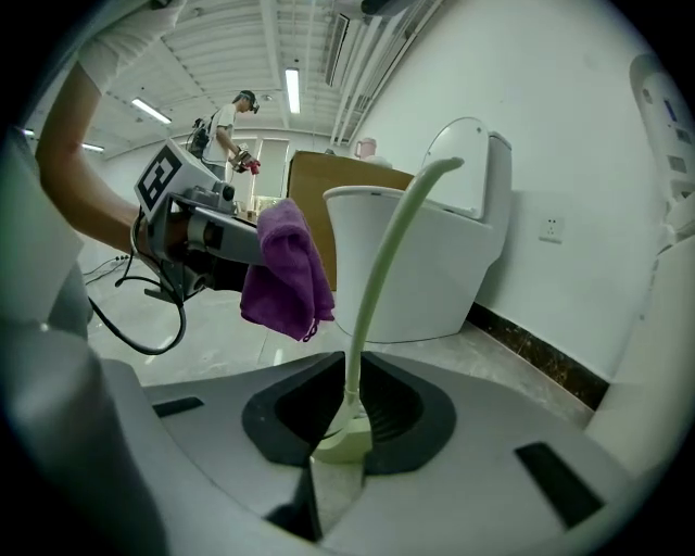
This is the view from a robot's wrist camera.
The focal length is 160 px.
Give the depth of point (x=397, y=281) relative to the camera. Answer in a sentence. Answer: Point (x=397, y=281) sits about 15.9 inches away.
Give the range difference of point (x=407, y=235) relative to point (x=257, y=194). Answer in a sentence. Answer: Depth difference is -136.3 inches.
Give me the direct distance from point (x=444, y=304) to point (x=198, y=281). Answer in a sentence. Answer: The distance is about 22.3 inches.
